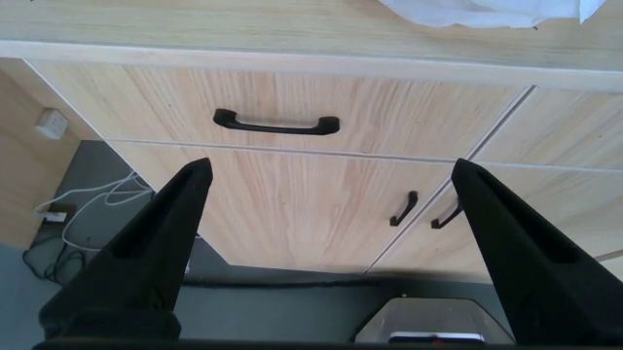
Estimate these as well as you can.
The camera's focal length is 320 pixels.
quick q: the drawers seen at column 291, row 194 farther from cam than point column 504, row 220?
Yes
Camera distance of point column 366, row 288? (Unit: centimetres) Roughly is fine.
Point column 366, row 288 sits about 103 centimetres away.
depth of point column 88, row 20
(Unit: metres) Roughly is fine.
Around 0.27 metres.
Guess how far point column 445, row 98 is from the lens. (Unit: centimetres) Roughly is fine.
29 centimetres.
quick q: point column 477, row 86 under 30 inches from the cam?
Yes
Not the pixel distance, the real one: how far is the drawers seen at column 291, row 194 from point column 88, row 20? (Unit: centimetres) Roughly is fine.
Looks like 33 centimetres.
